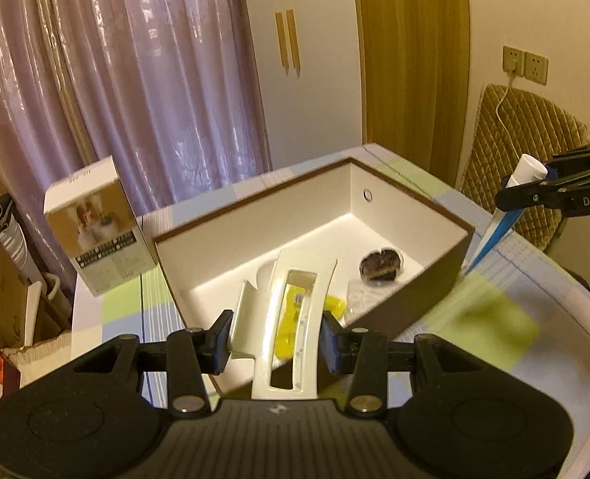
Along the viewing direction, how far away is the carton @ column 99, row 231, in centimetres? Roughly is fine. 40 cm
How far is the point at column 134, row 241 from me, looking through this camera, in centimetres? Roughly is fine. 45 cm
Could you check if the box @ column 405, row 305 is closer to the camera than 46 cm? Yep
distance the carton @ column 99, row 231 and the table @ column 527, row 309
Use centimetres. Roughly is fine. 68 cm
Compared with the table @ column 527, row 309, is the point at column 114, row 296 closer to the camera? Nope
